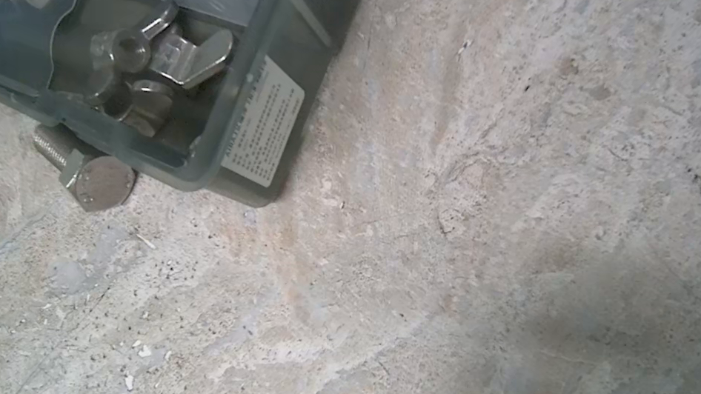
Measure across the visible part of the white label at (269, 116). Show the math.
True size ~ 3.4 cm
Edge pixels: (245, 176), (287, 74)
Size in the image = sqrt((287 - 245)**2 + (176 - 74)**2) = 110 px
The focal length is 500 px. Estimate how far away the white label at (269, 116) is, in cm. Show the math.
Distance from the camera = focal length * true size / size in the image = 500 * 3.4 / 110 = 15.5 cm
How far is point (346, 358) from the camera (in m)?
0.173
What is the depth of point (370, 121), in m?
0.184
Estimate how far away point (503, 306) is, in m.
0.159
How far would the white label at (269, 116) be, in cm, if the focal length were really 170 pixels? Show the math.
Distance from the camera = focal length * true size / size in the image = 170 * 3.4 / 110 = 5.3 cm
